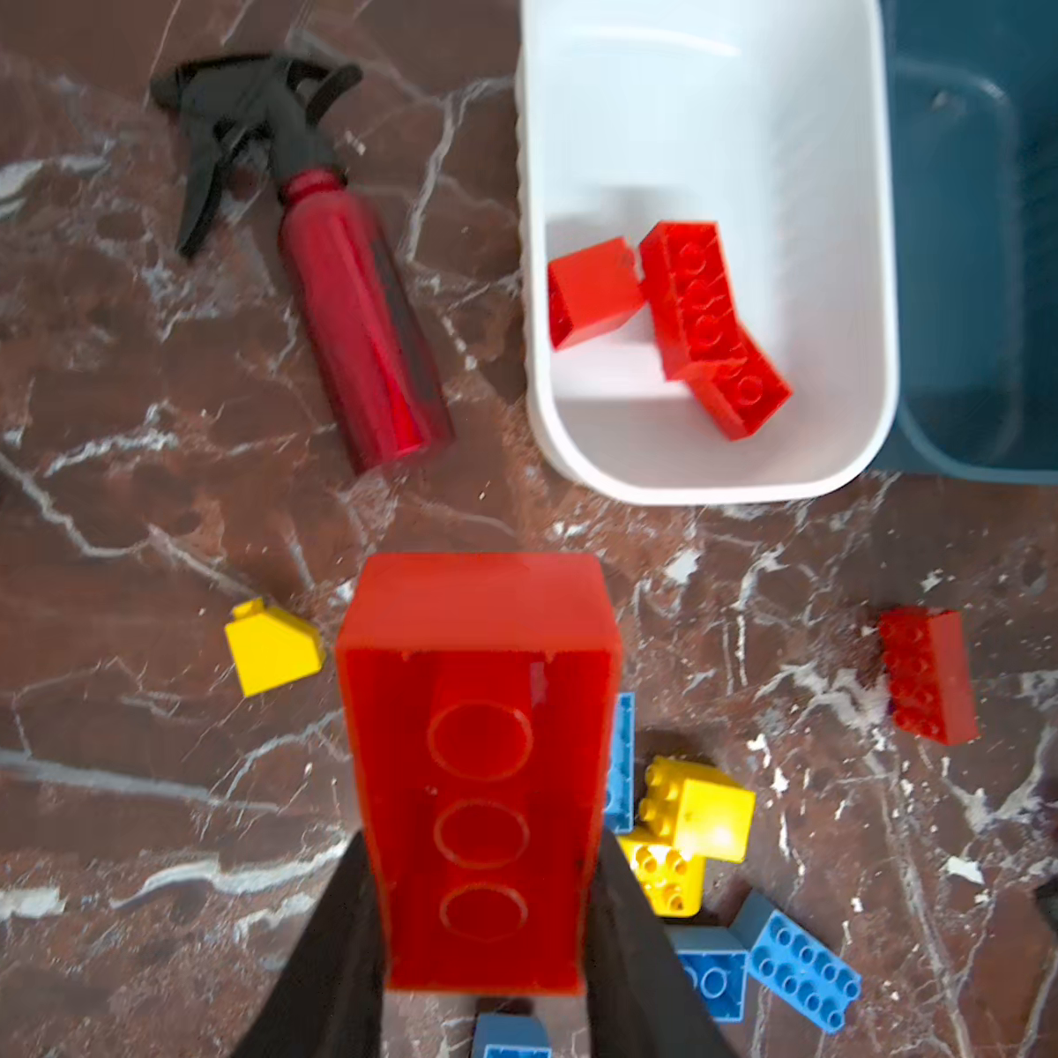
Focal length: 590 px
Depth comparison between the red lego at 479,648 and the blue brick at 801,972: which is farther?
The blue brick.
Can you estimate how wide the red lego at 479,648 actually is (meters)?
0.030 meters.
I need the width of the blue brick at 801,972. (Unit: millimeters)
33 millimeters.
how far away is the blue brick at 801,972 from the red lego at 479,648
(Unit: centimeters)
35.1 centimeters.
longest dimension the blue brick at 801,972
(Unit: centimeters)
7.0 centimeters.
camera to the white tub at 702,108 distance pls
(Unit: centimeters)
31.6 centimeters.
